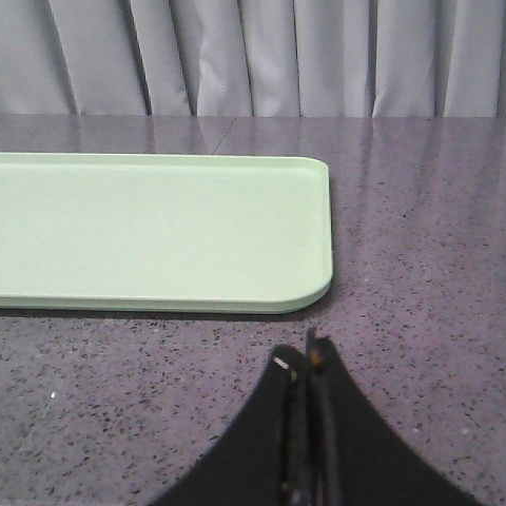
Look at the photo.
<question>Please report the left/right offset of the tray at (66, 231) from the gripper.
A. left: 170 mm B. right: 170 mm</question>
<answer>A</answer>
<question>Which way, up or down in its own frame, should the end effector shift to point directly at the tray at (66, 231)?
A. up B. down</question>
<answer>B</answer>
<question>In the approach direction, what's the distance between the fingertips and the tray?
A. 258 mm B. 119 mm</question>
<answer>A</answer>
